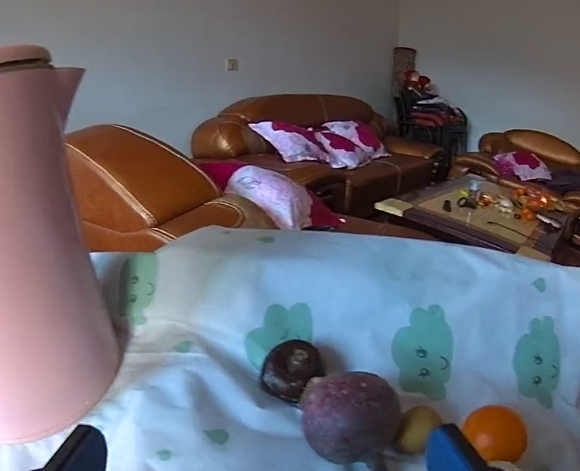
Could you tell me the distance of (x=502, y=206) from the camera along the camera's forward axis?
181.2 centimetres

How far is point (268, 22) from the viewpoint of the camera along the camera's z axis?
2.785 meters

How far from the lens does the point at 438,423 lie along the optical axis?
17.8 centimetres

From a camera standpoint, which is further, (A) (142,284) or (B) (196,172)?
(B) (196,172)

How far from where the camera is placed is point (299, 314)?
255 mm

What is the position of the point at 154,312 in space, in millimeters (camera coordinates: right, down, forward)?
(-98, 54, 266)

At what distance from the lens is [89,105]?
194.5cm

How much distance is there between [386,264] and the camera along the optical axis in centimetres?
26.7

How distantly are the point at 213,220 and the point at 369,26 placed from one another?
147.70 inches

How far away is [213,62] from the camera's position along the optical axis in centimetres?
252.2

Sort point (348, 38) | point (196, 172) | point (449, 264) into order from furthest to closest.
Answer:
point (348, 38)
point (196, 172)
point (449, 264)

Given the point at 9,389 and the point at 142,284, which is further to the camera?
the point at 142,284

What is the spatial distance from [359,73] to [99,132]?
10.703 ft

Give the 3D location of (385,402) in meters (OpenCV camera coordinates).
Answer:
(0.046, 0.077, 0.166)

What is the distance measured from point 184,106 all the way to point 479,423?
259.5 centimetres

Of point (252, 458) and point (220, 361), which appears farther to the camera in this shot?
point (220, 361)

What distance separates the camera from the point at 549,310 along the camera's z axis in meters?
0.242

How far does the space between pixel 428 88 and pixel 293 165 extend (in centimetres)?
272.4

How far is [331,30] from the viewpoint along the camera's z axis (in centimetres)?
334.2

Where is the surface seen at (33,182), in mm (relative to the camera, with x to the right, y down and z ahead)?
(-126, -33, 164)

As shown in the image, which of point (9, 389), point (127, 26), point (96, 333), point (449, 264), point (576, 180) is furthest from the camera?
point (576, 180)

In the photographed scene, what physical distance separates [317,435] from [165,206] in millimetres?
921

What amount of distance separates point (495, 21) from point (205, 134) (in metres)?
3.501
